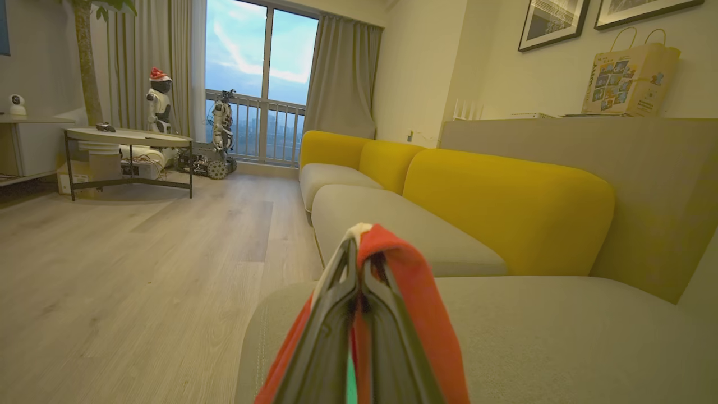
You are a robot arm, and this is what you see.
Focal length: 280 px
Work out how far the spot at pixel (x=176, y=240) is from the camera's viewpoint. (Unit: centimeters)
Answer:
151.7 cm
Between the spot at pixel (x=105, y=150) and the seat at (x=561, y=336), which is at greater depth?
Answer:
the spot at pixel (x=105, y=150)
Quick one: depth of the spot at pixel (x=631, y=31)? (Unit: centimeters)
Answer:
123.4 cm
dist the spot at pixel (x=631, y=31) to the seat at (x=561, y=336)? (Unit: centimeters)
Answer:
155.7 cm
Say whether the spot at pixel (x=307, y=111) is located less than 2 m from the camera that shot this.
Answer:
no
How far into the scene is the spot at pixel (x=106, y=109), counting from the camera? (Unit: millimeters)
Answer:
2594 mm
